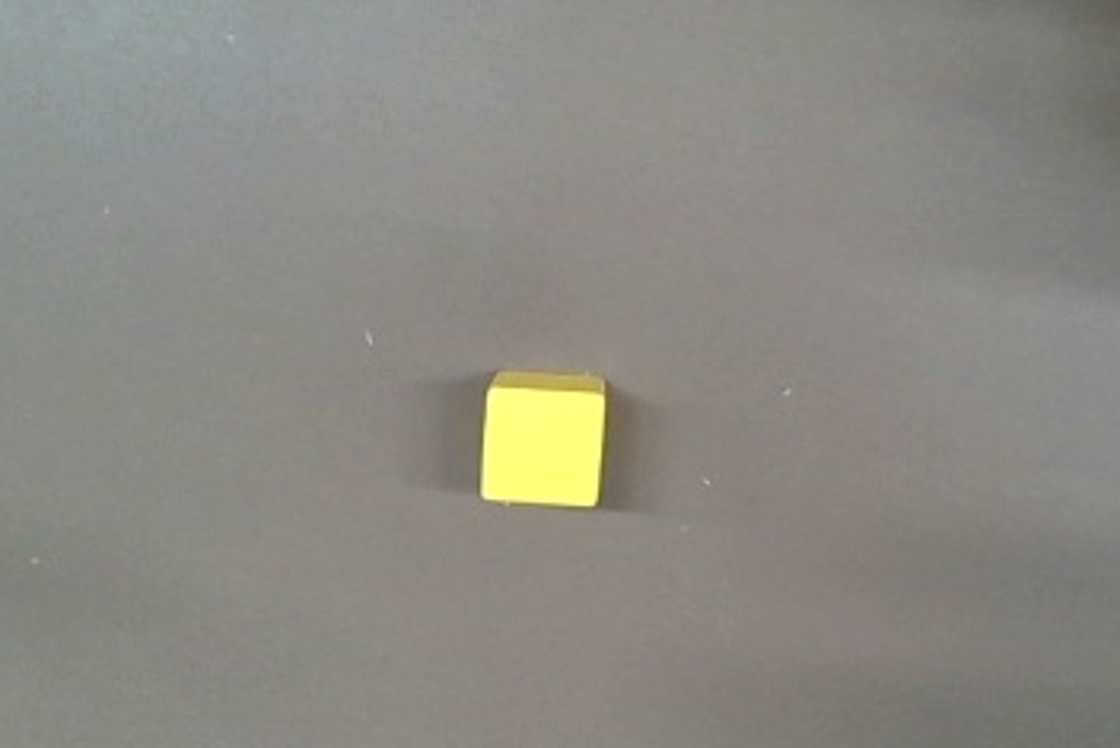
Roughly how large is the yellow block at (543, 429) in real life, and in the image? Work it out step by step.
Actual size ≈ 5.6 cm
Edge pixels: (539, 504), (547, 374)
Size in pixels = √((547 − 539)² + (504 − 374)²) = 130 px
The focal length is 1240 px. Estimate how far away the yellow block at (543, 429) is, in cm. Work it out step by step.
Distance from the camera = focal length × actual size ÷ size in pixels = 1240 × 5.6 ÷ 130 = 53.4 cm
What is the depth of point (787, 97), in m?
0.539
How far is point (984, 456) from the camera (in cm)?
56.8
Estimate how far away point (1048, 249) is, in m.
0.549
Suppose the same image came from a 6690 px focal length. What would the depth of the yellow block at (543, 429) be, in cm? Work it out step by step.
Distance from the camera = focal length × actual size ÷ size in pixels = 6690 × 5.6 ÷ 130 = 288.2 cm
